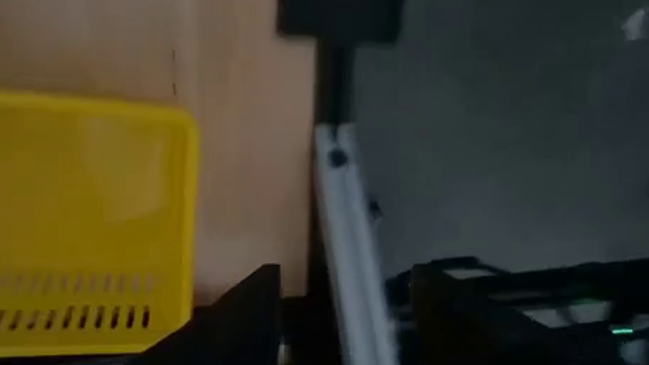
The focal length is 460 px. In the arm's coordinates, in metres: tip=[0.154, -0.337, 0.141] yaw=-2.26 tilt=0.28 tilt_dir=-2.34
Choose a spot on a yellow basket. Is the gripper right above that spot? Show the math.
Yellow basket: pixel (11, 217)
Spot straight below the gripper: (253, 144)
Gap right in the image ≈ -0.123 m
Gap up in the image ≈ -0.029 m
Image right, in the arm's axes = (cos(yaw), sin(yaw)) = (cos(-2.26), sin(-2.26)) = (-0.636, -0.772)
Image up, in the arm's axes = (-sin(yaw), cos(yaw)) = (0.772, -0.636)
Move = gap right · image right + gap up · image up = -0.123 · (-0.636, -0.772) + (-0.029) · (0.772, -0.636) = (0.056, 0.113) m
Target = tip + move = (0.154, -0.337) + (0.056, 0.113) = (0.210, -0.224) m
Length of the move = √(0.056² + 0.113²) = 0.126 m
Lined up (within 0.02 m)? 0.126 ≥ 0.02, so no
